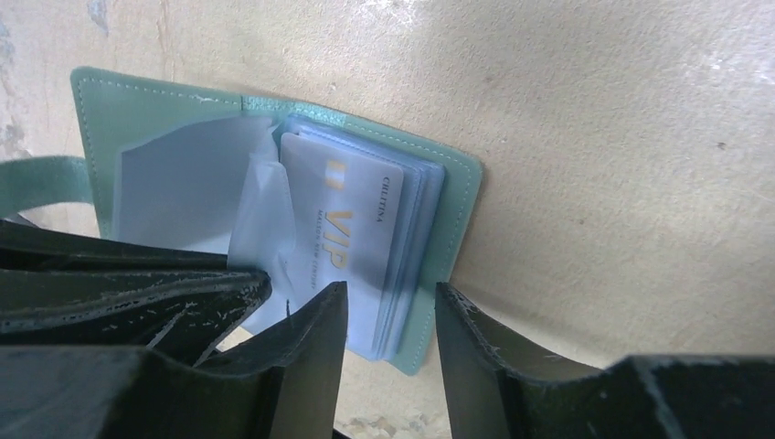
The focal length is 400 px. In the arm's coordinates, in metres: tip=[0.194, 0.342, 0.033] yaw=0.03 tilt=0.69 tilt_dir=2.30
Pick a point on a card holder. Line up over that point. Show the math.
Card holder: at (152, 105)
Going straight down, the gripper lands at: (406, 281)
Error right in the image ≈ -0.085 m
Error up in the image ≈ 0.069 m
Image right, in the arm's axes = (cos(yaw), sin(yaw)) = (cos(0.03), sin(0.03)) = (1.000, 0.030)
Image up, in the arm's axes = (-sin(yaw), cos(yaw)) = (-0.030, 1.000)
Move = error right × image right + error up × image up = -0.085 × (1.000, 0.030) + 0.069 × (-0.030, 1.000) = (-0.087, 0.066) m
Target = tip + move = (0.194, 0.342) + (-0.087, 0.066) = (0.107, 0.408) m
Length of the move = √((-0.087)² + 0.066²) = 0.109 m
Lined up before moving (within 0.02 m)? 0.109 ≥ 0.02, so no
